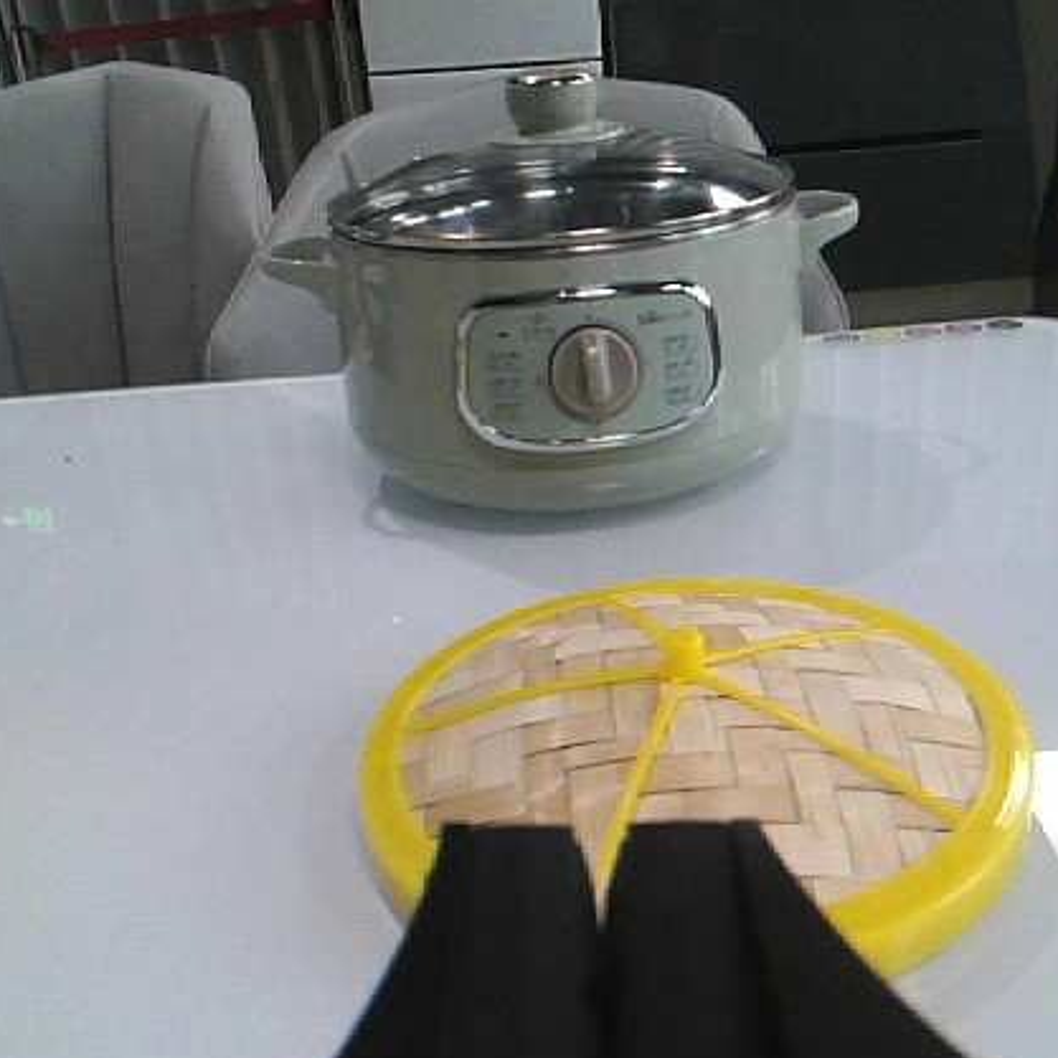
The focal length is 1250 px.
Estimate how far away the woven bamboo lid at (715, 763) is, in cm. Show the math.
True size ≈ 21.3 cm
Opposite edges: (379, 720), (1026, 803)
Size in pixels = √((1026 − 379)² + (803 − 720)²) = 652 px
Distance from the camera = focal length × true size ÷ size in pixels = 1250 × 21.3 ÷ 652 = 40.8 cm
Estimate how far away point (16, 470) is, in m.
0.740
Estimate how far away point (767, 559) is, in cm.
57.5
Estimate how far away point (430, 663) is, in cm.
47.2
